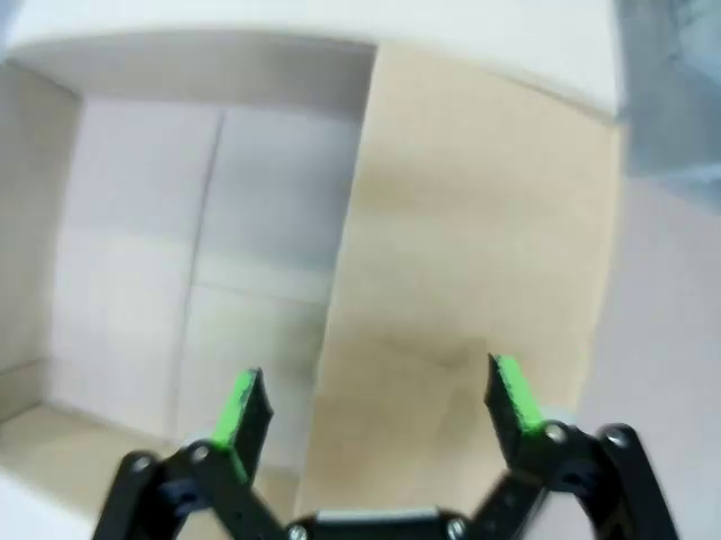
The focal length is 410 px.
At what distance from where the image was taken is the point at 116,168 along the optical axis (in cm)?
26.0

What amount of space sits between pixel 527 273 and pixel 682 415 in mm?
292

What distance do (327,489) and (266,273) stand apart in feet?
0.47

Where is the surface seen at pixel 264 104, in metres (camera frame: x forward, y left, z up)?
(0.243, 0.062, 0.113)

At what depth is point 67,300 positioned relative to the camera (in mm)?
269

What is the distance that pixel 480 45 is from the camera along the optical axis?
154 mm

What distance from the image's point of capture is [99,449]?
0.778ft

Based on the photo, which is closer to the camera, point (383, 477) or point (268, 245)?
point (383, 477)

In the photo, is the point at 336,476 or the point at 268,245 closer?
the point at 336,476

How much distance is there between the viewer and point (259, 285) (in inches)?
10.27

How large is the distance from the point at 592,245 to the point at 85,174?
33.8cm

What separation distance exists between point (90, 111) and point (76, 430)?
24.7cm

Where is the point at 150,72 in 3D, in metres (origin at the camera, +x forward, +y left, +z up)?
(0.202, 0.126, 0.125)

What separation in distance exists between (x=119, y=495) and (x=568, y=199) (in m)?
0.19

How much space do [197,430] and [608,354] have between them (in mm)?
315

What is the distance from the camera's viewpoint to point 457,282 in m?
0.16

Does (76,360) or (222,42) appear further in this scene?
(76,360)

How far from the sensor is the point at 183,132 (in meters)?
0.26

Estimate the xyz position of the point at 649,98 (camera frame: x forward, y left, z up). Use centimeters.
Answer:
(26.2, -24.2, 15.3)

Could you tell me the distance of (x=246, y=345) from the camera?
0.26 m

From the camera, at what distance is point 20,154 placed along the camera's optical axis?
7.78 inches
